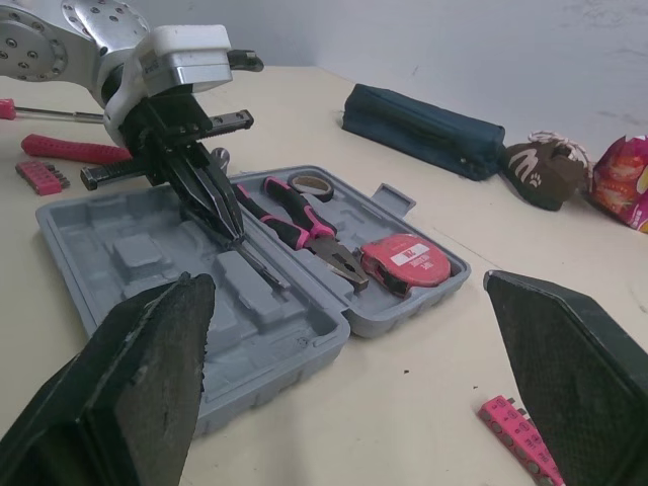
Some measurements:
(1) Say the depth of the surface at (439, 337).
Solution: About 25.4 cm.
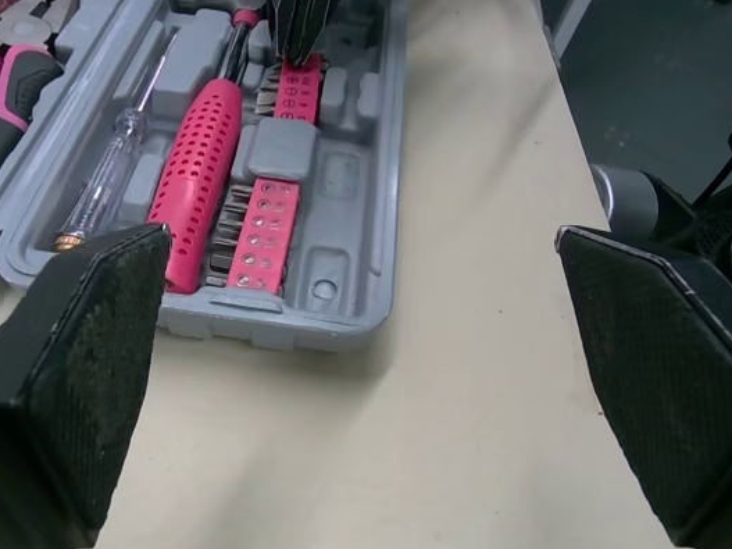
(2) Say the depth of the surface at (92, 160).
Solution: About 19.0 cm.
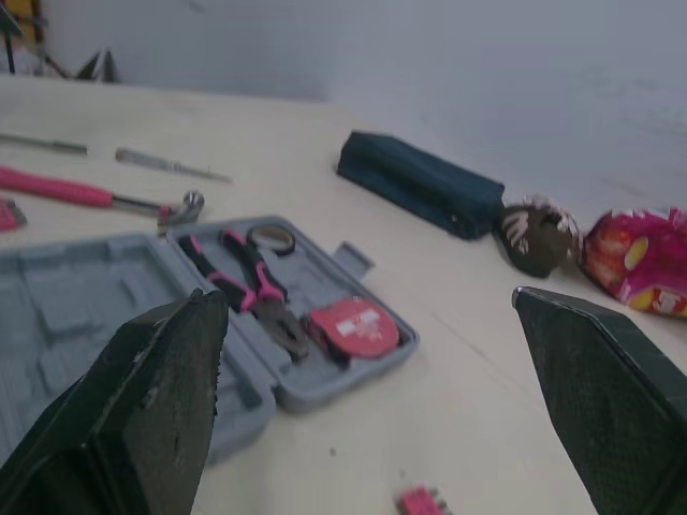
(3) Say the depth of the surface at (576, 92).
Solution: About 61.6 cm.
